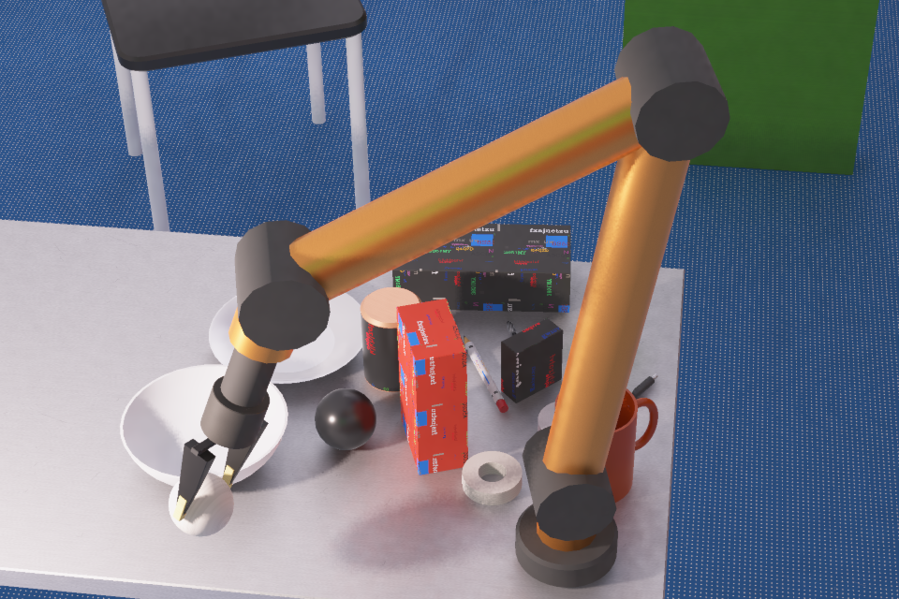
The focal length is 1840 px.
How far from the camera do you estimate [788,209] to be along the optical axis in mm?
3526

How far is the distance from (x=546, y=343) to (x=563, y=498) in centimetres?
31.7

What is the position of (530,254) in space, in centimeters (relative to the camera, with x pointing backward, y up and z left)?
(-230.9, 5.7, -10.2)

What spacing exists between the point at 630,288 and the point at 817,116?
1901 mm

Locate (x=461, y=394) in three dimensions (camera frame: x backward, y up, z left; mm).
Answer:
(-2035, -105, -13)

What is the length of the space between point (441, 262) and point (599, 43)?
1806 mm

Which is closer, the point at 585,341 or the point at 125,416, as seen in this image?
the point at 585,341

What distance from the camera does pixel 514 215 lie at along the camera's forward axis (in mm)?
3523

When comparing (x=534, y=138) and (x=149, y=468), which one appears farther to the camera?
(x=149, y=468)

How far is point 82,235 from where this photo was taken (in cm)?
245.9

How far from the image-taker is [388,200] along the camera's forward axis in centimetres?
167.9

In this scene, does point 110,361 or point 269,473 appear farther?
point 110,361

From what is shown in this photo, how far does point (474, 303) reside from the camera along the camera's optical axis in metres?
2.317

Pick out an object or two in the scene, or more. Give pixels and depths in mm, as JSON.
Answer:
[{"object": "box", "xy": [433, 386], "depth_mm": 2017}]

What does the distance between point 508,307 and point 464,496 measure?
12.96 inches

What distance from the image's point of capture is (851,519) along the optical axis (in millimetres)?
2896

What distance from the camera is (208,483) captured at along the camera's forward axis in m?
1.868

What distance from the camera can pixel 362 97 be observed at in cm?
330.6
